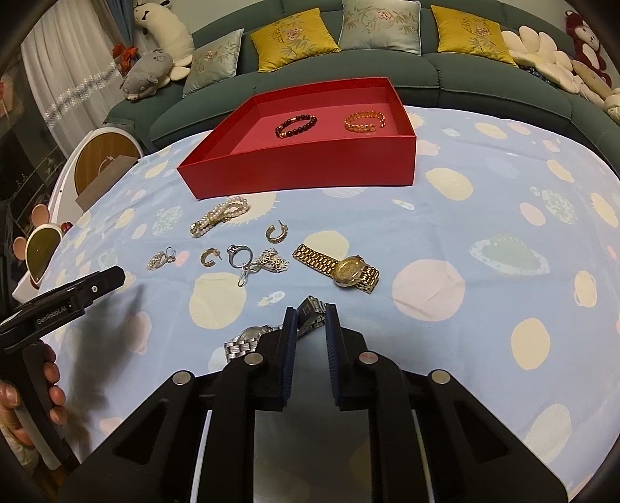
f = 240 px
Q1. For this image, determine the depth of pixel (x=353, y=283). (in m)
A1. 0.141 m.

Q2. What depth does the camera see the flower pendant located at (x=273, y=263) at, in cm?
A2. 17.5 cm.

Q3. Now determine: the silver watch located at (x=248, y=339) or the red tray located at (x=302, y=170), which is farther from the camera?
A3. The red tray.

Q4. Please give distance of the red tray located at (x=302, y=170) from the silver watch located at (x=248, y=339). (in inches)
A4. 5.7 in.

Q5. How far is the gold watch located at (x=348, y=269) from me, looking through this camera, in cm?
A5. 14.7 cm.

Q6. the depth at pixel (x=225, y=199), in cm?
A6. 24.4 cm.

